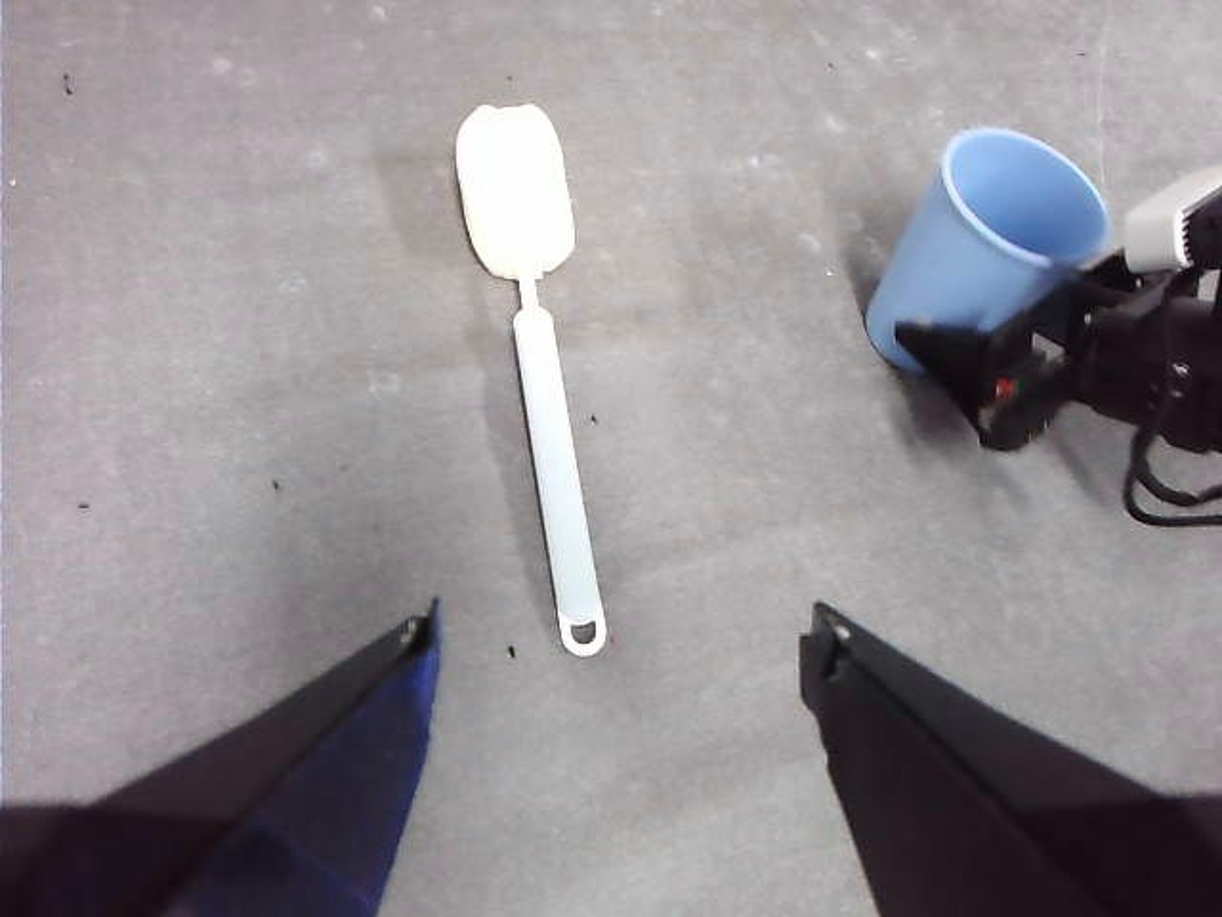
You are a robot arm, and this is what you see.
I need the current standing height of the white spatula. Approximately 2.3 in.
